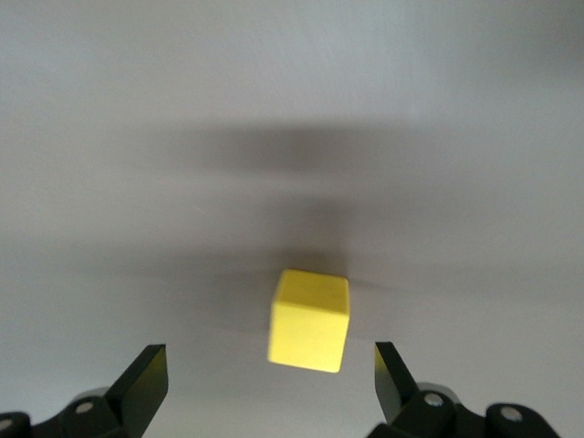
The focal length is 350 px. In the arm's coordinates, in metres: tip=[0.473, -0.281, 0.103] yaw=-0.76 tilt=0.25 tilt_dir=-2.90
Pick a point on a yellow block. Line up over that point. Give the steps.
Yellow block: at (309, 319)
Spot straight below the gripper: (298, 252)
Offset right in the image: about 0.013 m
Offset up in the image: about -0.026 m
Image right, in the arm's axes = (cos(yaw), sin(yaw)) = (cos(-0.76), sin(-0.76)) = (0.725, -0.689)
Image up, in the arm's axes = (-sin(yaw), cos(yaw)) = (0.689, 0.725)
Move = offset right * image right + offset up * image up = 0.013 * (0.725, -0.689) + (-0.026) * (0.689, 0.725) = (-0.008, -0.028) m
Target = tip + move = (0.473, -0.281) + (-0.008, -0.028) = (0.465, -0.309) m
Distance to move = sqrt((-0.008)^2 + (-0.028)^2) = 0.029 m
Lined up before moving (within 0.02 m)? 0.029 >= 0.02, so no
